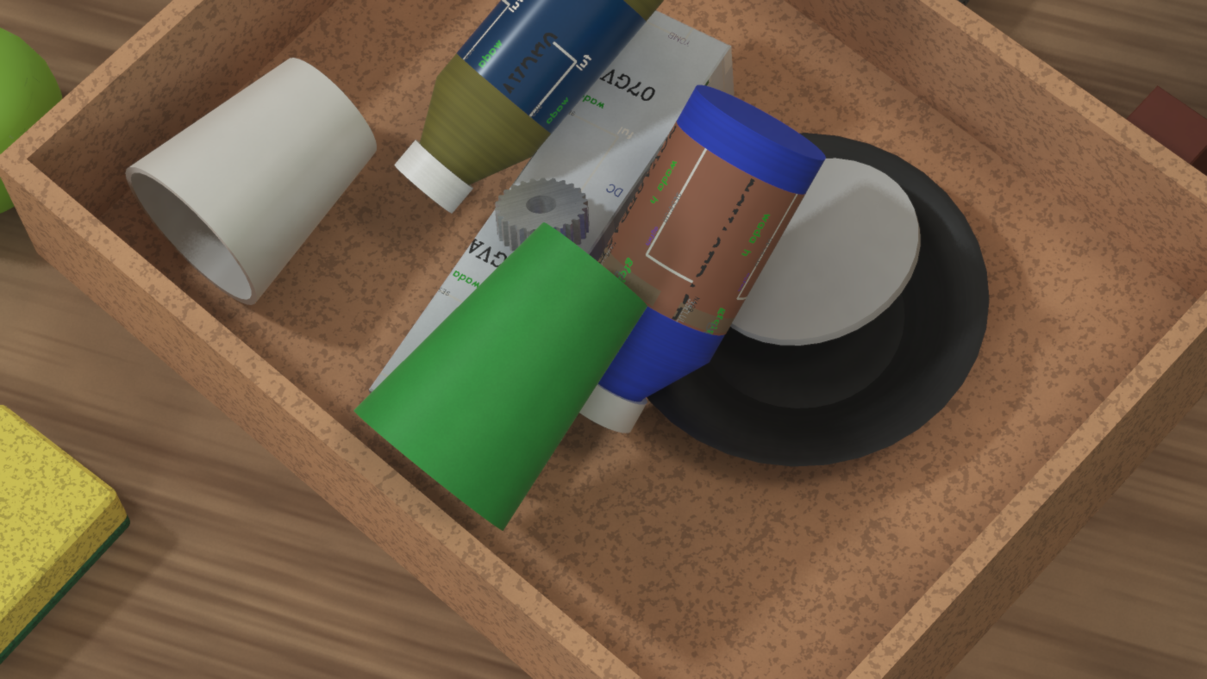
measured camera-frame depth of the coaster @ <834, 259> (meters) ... 1.22
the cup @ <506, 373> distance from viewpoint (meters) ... 1.11
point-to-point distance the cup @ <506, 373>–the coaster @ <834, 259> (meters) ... 0.17
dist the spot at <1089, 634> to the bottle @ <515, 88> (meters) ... 0.30
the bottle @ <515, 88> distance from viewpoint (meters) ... 1.21
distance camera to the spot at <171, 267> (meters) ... 1.27
